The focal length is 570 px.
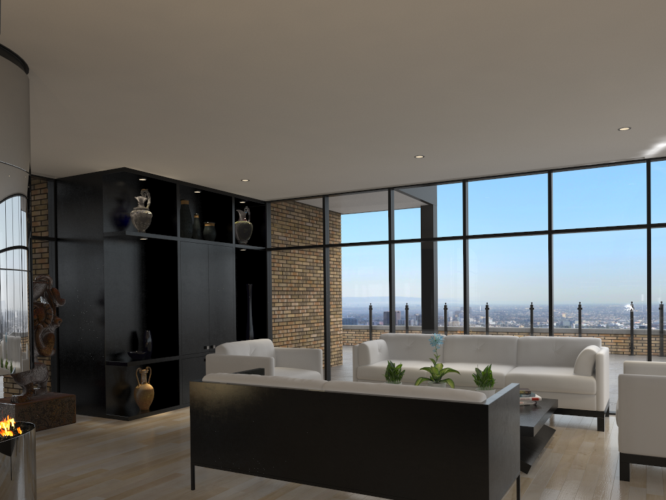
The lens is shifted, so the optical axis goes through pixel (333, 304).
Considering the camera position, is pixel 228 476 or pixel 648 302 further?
pixel 648 302

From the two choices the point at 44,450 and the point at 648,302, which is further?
the point at 648,302

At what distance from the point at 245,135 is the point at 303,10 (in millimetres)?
2270

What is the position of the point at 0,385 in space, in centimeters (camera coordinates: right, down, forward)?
(-359, 87, 621)

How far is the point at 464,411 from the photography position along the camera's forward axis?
9.86ft

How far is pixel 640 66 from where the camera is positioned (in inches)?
142

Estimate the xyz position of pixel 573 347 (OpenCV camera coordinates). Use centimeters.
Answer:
(257, 45, 613)

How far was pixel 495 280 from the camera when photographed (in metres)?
6.89

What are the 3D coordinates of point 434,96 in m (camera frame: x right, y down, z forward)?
(0.73, -1.49, 4.11)

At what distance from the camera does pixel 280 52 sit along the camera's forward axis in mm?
3343

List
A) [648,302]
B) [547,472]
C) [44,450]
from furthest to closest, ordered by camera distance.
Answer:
1. [648,302]
2. [44,450]
3. [547,472]

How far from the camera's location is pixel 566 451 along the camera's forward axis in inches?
189

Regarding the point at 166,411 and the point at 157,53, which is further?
the point at 166,411

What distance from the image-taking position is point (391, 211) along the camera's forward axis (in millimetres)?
7472

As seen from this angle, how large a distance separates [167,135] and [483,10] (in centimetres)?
305

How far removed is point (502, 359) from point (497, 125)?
9.00 ft

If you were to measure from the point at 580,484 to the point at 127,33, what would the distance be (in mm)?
3989

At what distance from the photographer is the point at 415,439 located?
314 centimetres

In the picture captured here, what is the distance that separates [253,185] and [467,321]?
316 cm

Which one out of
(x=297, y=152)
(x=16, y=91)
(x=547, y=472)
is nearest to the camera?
(x=16, y=91)

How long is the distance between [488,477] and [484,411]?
337 millimetres

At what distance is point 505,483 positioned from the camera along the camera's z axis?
10.7 feet

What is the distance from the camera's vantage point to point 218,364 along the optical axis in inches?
227
